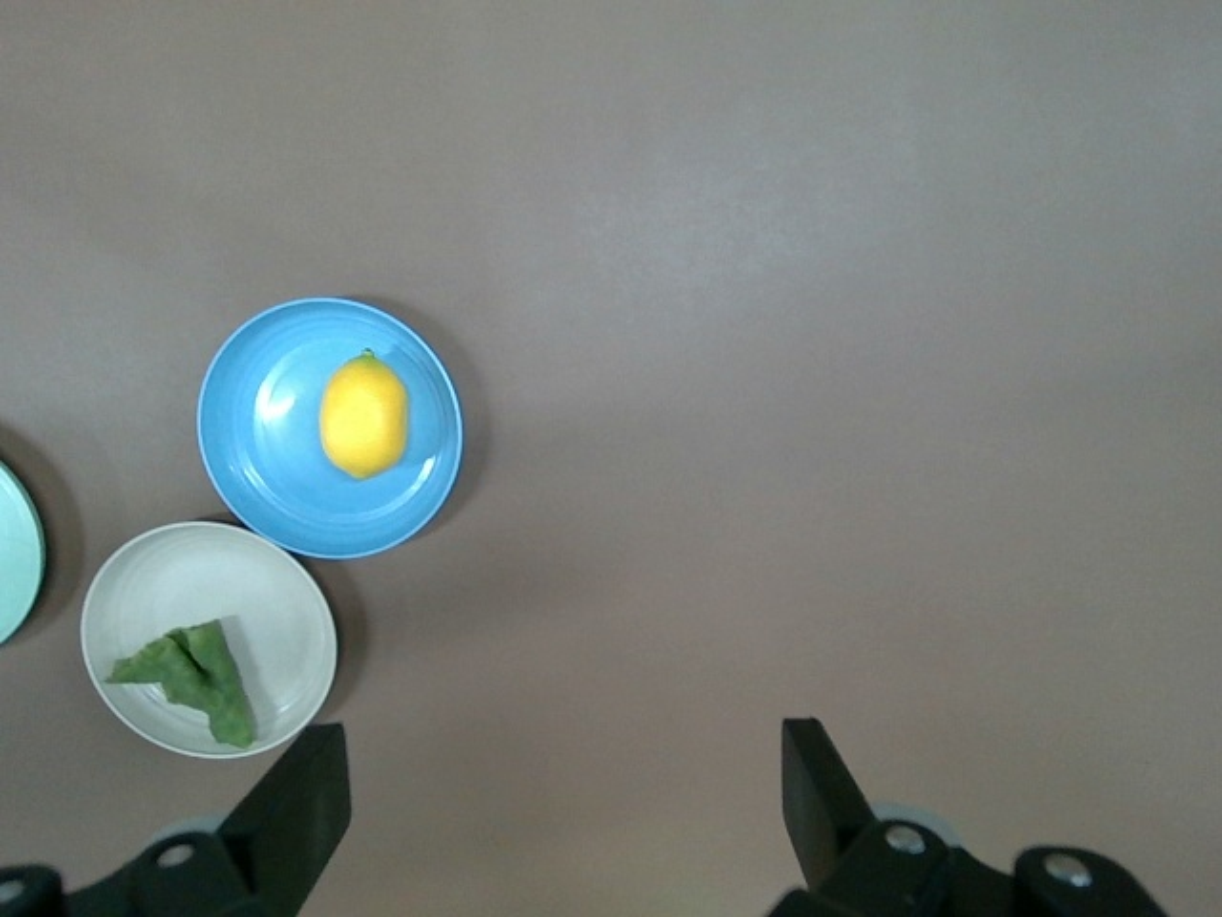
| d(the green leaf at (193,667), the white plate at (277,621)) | 2.9 in. |
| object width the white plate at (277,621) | 7.8 in. |
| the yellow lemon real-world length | 3.6 in. |
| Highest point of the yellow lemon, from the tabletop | 2.5 in. |
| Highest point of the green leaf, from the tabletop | 1.3 in. |
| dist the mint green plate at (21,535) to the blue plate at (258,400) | 8.3 in. |
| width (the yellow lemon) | 2.4 in. |
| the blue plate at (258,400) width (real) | 7.7 in. |
